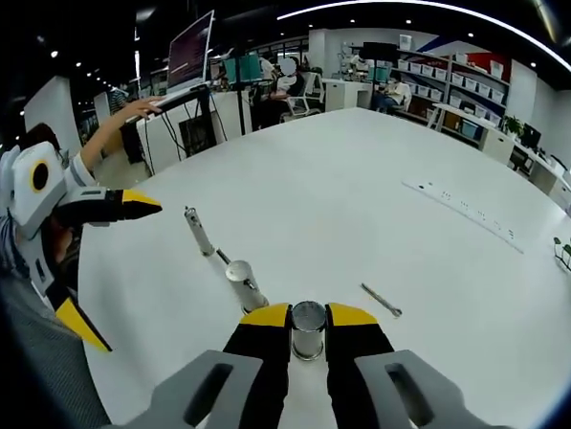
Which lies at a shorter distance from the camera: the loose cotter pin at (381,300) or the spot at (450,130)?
The loose cotter pin at (381,300), I think.
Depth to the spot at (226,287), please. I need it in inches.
The camera is 7.6 in from the spot at (226,287).
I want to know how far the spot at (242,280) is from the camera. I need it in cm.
Roughly 13.0 cm.
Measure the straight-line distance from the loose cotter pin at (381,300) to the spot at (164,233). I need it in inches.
Roughly 11.5 in in a straight line.
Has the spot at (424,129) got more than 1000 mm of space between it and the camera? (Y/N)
N
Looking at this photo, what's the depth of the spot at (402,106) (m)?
The camera is 3.187 m from the spot at (402,106).
